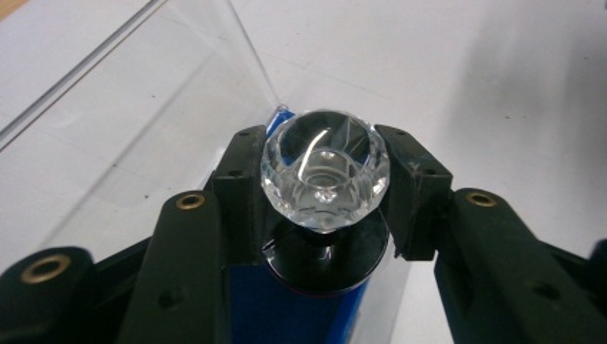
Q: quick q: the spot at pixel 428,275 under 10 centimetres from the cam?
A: No
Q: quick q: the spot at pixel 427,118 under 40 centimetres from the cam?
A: Yes
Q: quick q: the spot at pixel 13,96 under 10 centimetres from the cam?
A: No
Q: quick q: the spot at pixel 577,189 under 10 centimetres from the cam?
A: No
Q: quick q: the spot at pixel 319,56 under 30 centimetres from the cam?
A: Yes
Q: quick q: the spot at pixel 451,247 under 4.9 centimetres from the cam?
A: No
